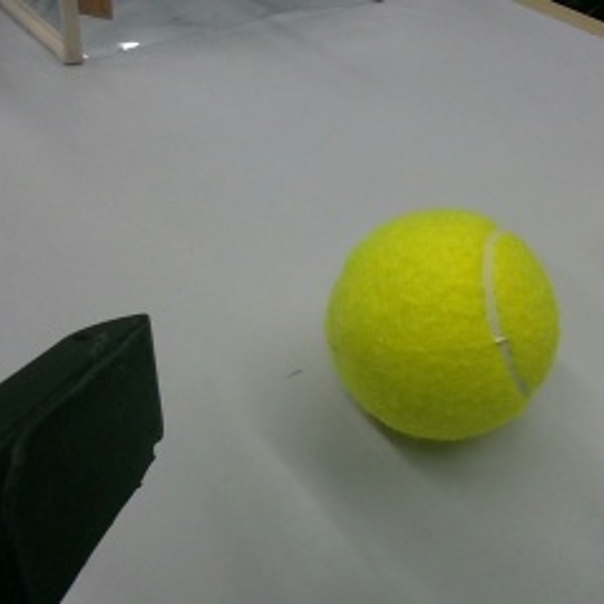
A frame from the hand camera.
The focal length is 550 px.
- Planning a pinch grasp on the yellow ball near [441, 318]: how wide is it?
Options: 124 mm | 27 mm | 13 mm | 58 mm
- 58 mm
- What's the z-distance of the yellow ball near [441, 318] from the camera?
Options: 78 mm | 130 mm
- 130 mm
